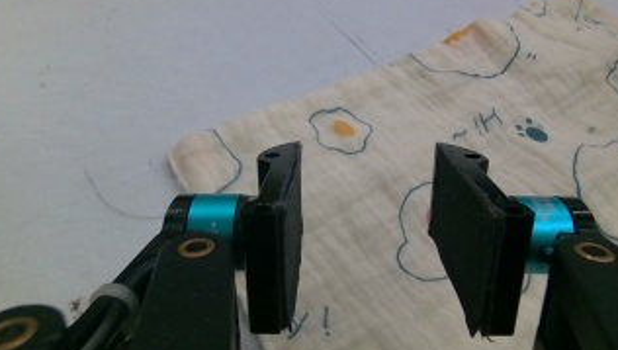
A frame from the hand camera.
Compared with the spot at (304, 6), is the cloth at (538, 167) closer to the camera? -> yes
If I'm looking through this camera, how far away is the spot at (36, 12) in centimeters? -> roughly 22.7 centimeters
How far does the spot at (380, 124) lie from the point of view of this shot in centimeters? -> roughly 19.8 centimeters
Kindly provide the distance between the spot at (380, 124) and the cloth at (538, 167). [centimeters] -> roughly 7.5 centimeters
